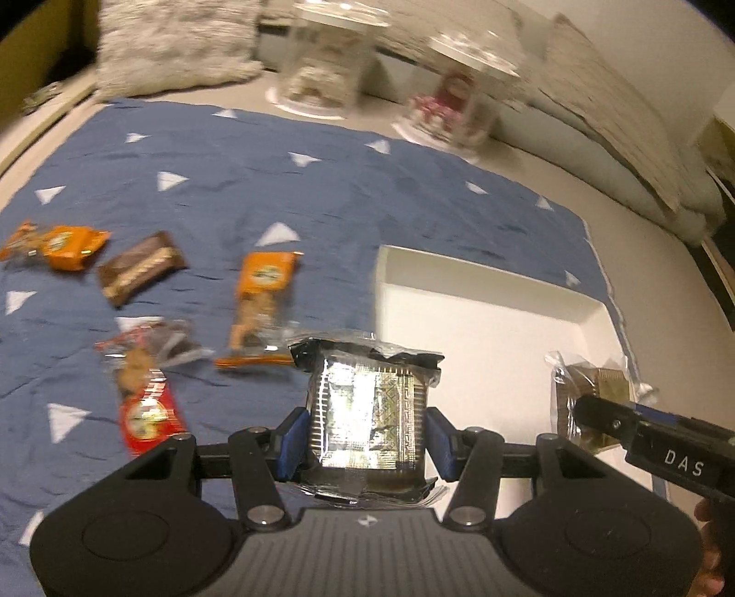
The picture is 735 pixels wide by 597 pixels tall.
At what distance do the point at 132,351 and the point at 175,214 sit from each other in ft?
0.606

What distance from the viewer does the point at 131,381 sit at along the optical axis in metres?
0.211

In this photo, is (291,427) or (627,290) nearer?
(291,427)

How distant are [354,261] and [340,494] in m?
0.282

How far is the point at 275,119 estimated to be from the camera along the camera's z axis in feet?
1.570

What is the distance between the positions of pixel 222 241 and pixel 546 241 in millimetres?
498

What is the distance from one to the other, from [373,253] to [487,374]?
7.20 inches

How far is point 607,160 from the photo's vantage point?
0.767 meters

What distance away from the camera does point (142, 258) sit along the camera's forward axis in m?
0.278

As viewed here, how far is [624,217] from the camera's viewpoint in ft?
2.657

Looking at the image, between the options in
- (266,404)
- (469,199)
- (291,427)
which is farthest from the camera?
(469,199)

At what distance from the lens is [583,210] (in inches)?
27.61

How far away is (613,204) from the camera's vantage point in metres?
0.835

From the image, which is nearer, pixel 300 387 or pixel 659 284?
pixel 300 387

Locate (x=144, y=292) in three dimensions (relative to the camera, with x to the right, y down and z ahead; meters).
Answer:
(-0.211, -0.040, 0.275)

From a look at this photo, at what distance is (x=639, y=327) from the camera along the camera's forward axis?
20.29 inches

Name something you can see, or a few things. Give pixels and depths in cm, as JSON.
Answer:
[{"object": "red pack", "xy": [147, 404], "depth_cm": 20.3}, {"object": "dark cookie pack", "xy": [368, 413], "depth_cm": 14.4}, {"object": "white tray", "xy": [483, 322], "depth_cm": 37.5}, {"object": "brown bar", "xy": [140, 267], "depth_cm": 27.4}]

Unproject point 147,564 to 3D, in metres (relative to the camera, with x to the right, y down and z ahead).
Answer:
(-0.037, 0.039, 0.039)
